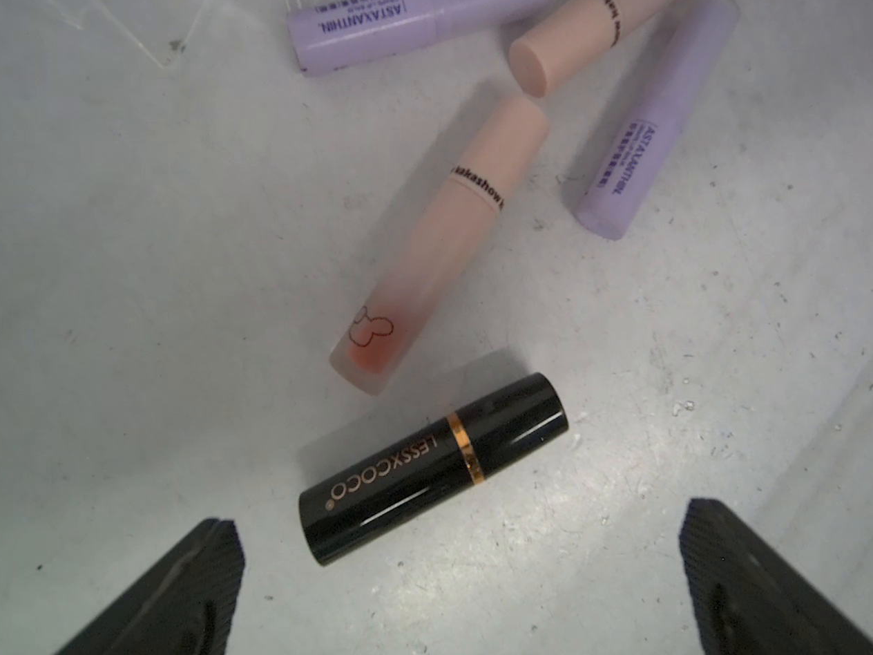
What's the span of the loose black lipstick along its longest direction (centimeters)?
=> 7.7 cm.
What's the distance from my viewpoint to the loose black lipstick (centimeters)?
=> 12.7 cm.
